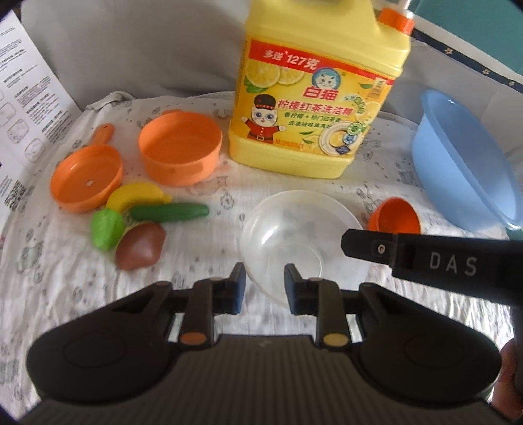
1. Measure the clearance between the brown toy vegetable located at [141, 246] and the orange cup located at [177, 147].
about 1.9 inches
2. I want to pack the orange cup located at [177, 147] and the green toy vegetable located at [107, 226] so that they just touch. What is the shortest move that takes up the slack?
about 2.1 inches
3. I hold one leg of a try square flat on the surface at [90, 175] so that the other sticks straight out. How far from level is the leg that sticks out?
about 82 degrees
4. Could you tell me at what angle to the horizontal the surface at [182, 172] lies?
about 89 degrees
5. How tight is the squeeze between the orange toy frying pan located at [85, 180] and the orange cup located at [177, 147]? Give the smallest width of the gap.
about 0.9 inches
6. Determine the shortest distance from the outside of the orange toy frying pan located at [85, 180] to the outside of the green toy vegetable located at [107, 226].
about 0.9 inches
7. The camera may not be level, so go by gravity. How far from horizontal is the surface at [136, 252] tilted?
about 46 degrees
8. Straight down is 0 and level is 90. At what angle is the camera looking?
about 33 degrees
